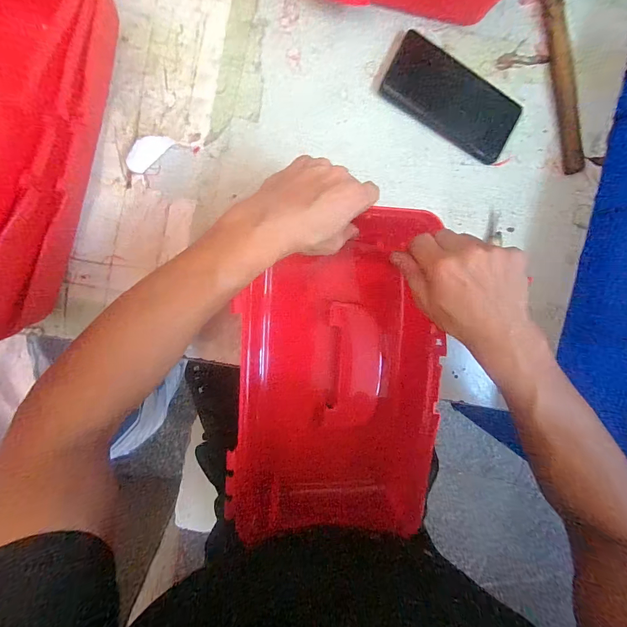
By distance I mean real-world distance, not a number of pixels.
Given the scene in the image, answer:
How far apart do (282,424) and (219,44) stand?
424mm

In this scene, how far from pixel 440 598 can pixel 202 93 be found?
1.860 ft

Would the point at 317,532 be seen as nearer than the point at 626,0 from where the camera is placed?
Yes

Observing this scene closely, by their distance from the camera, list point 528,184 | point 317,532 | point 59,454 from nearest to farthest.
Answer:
1. point 59,454
2. point 317,532
3. point 528,184

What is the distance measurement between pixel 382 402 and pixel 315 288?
0.515 feet

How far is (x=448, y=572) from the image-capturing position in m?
0.327

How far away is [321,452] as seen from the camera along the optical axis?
382mm

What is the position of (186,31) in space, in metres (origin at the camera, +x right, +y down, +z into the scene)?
(-0.135, -0.300, 0.354)

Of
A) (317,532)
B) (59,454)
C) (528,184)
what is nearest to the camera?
(59,454)

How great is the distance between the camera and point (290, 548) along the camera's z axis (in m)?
0.339

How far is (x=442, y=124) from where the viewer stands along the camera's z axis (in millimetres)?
397

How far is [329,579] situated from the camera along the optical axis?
0.331m

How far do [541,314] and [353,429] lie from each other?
29.8 centimetres

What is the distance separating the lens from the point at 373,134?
388 millimetres

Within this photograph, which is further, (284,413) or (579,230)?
(579,230)

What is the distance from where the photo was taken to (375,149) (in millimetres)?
390

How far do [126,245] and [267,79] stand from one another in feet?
0.793

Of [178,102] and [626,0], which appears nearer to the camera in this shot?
[178,102]

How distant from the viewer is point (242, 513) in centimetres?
33.2

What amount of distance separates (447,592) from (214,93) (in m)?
0.562

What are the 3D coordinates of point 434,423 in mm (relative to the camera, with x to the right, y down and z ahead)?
(131, 119, 357)

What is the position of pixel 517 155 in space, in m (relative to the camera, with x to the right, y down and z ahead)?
(0.254, -0.196, 0.413)

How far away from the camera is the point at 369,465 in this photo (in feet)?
1.238
